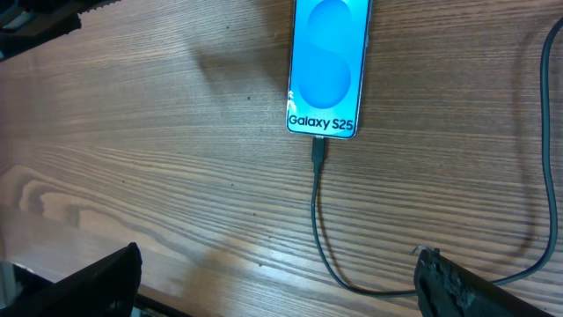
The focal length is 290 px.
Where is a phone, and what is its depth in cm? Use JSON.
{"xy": [331, 21], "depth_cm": 25.0}
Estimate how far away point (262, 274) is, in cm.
33.3
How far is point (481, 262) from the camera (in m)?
0.231
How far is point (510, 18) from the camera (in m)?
0.201
